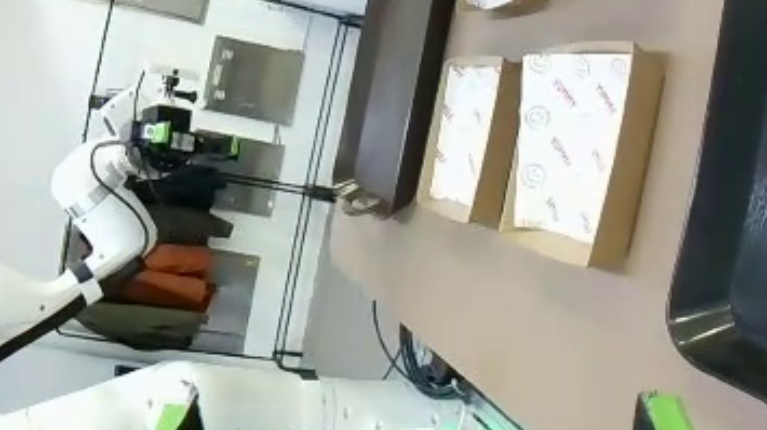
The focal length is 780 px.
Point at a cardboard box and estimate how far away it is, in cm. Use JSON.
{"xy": [493, 158], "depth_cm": 64.4}
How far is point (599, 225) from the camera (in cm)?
48.3
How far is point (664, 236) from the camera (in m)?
0.454
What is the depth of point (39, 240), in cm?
387.8
